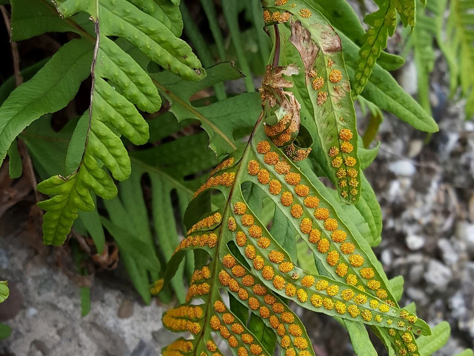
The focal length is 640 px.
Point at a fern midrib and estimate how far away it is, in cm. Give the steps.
Pixel: (222, 230)
Edges: (197, 343), (261, 114)
Size in pixels = sqrt((261 - 197)^2 + (343 - 114)^2) = 238 px
True size: about 4.5 cm
Distance from the camera = focal length * true size / size in pixels = 640 * 4.5 / 238 = 12.1 cm
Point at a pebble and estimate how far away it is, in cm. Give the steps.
Pixel: (438, 275)
Edges: (429, 260), (445, 288)
Size in pixels = sqrt((445 - 429)^2 + (288 - 260)^2) = 32 px
True size: about 1.3 cm
Distance from the camera = focal length * true size / size in pixels = 640 * 1.3 / 32 = 26.0 cm
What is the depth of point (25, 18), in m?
0.13
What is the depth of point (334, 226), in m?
0.12
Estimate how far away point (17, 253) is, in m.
0.16
